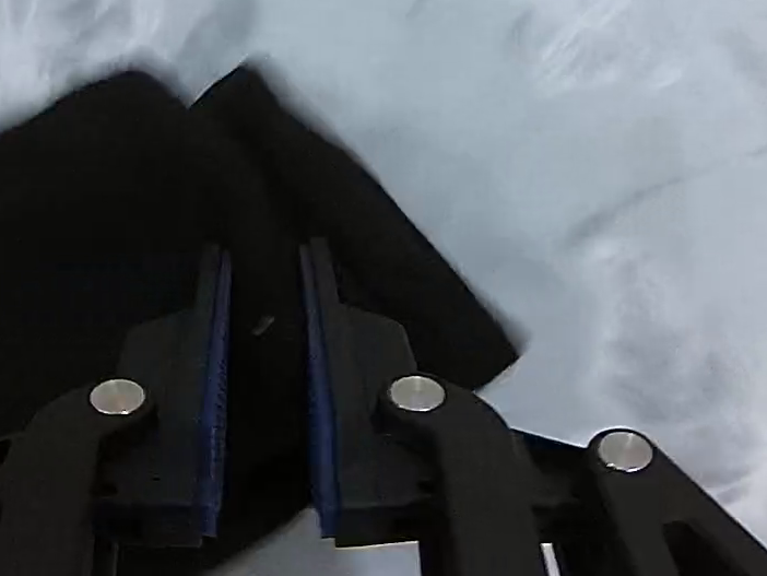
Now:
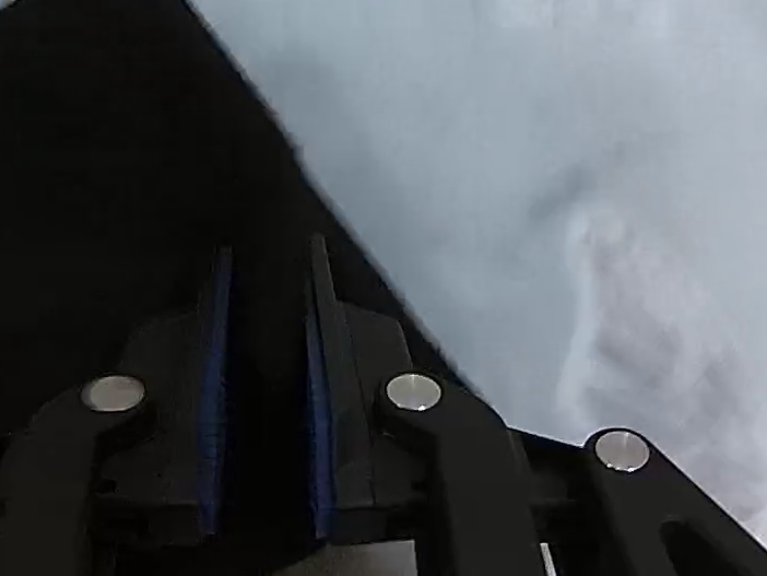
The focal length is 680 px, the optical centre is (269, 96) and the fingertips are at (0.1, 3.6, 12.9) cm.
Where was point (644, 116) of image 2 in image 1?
[657, 162]
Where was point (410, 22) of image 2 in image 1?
[468, 93]
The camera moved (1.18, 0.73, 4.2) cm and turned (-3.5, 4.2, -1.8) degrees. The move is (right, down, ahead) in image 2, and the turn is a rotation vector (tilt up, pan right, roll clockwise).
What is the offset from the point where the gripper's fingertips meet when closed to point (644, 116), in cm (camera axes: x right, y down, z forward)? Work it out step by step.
Same point in image 1: (657, 162)
Lens distortion: too large to triangulate
Depth ≈ 14.6 cm
Right of the camera ≈ 9.0 cm
Down from the camera ≈ 0.5 cm
From the fingertips = (right, down, depth) - fingertips = (9.0, 0.5, 14.6) - (0.1, 3.6, 12.9) = (8.9, -3.1, 1.7) cm
Between the fingers? no
